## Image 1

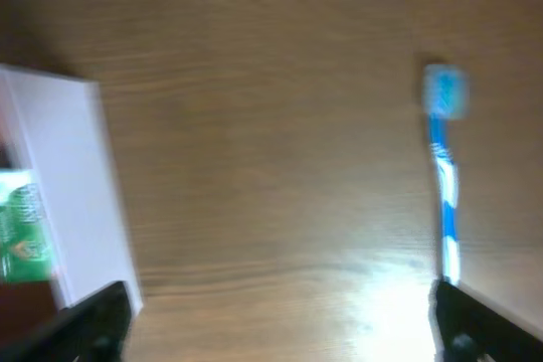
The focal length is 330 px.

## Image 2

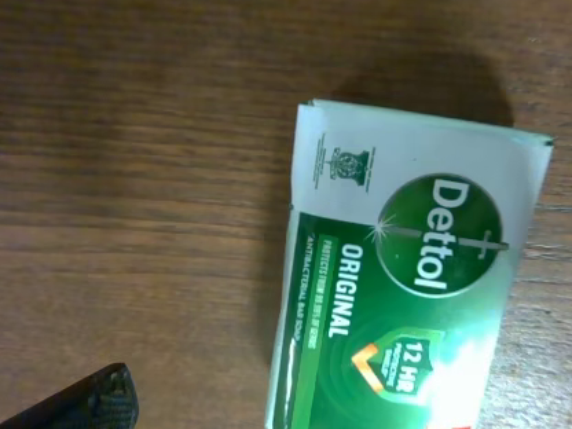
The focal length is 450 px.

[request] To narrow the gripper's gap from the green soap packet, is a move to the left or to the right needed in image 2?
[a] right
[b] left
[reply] a
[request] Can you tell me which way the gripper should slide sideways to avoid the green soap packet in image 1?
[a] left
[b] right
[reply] b
